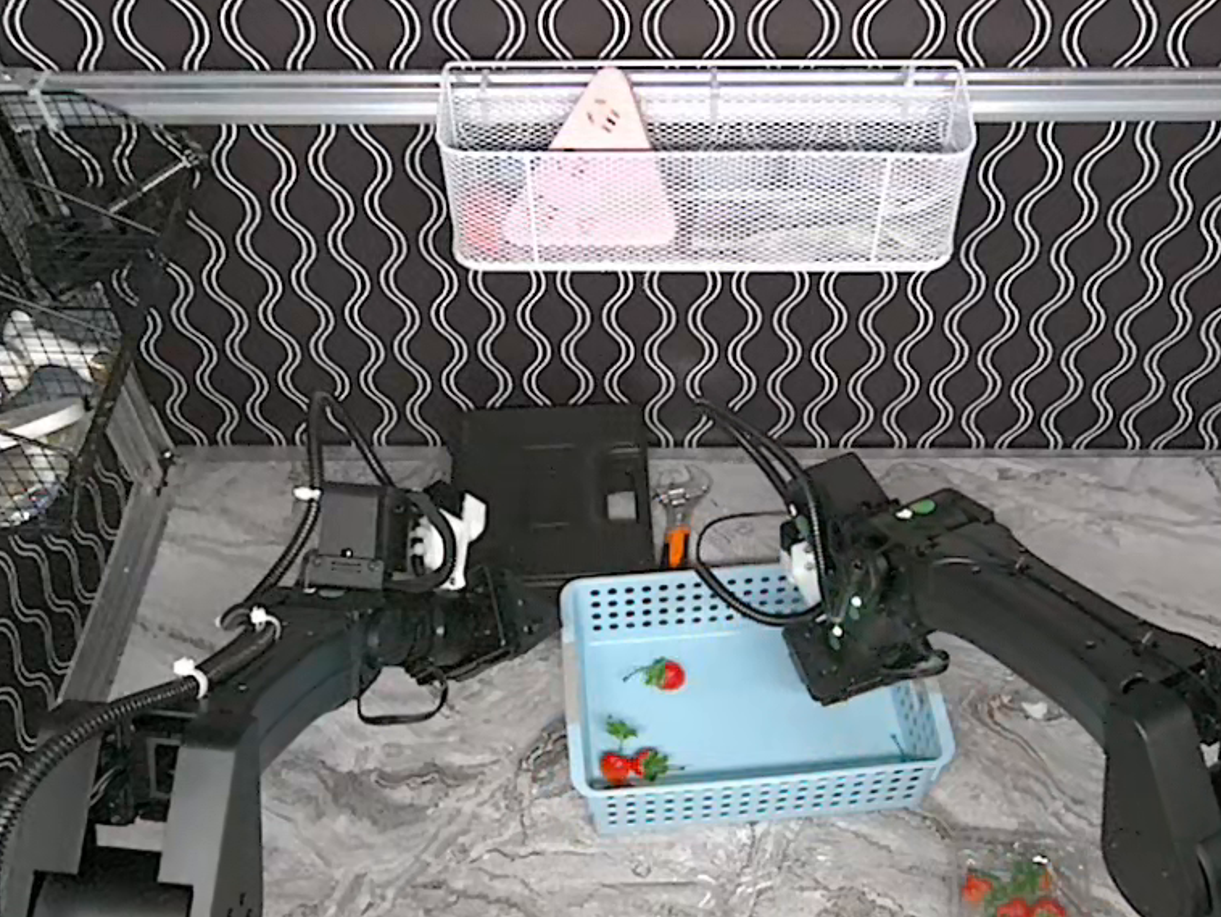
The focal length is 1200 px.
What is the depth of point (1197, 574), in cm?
113.9
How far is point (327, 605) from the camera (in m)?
0.74
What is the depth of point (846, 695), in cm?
91.7
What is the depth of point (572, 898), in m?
0.93
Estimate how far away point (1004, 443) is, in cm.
126.6
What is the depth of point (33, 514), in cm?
80.0
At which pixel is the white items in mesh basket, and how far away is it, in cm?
(24, 395), 87.3 cm
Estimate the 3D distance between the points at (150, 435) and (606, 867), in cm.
66.5
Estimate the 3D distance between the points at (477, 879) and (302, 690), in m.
0.33
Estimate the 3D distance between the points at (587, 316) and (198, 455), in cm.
44.6
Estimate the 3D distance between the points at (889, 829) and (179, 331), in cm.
80.2
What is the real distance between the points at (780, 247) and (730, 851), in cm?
47.2
